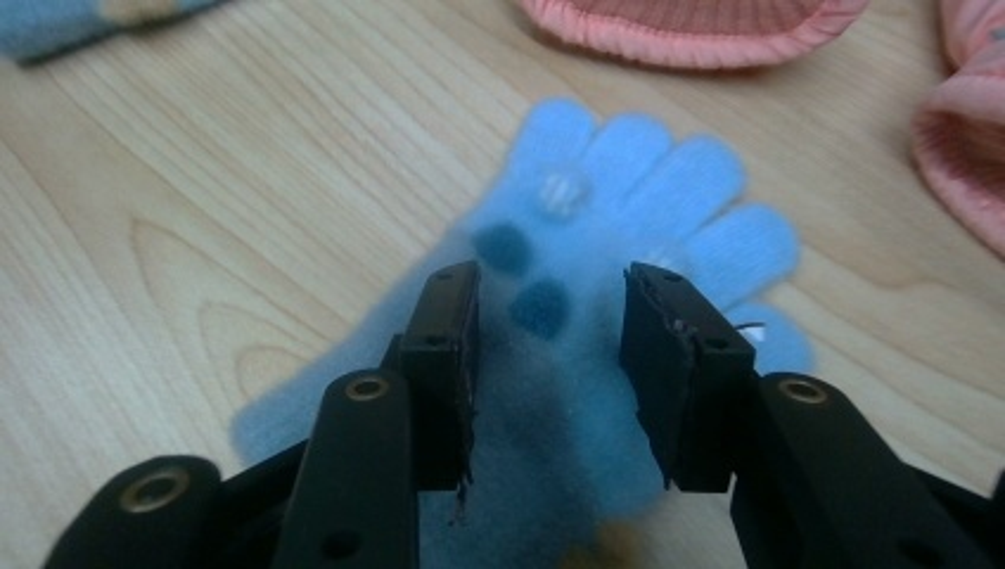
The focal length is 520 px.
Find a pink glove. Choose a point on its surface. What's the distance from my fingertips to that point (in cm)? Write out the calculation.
Where the fingertips would meet: at (542, 314), depth ≈ 11.2 cm
Pink glove: at (695, 34), depth ≈ 14.7 cm
Ahead = object depth - fingertip depth = 14.7 - 11.2 = 3.5 cm
Right of the fingertips ≈ 4.7 cm
Down from the fingertips ≈ -7.8 cm
Total distance = √(ahead² + right² + down²) = √(3.5² + 4.7² + (-7.8)²) = 9.8 cm
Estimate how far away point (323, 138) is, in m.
0.139
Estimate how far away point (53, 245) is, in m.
0.121
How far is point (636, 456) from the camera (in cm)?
10.6
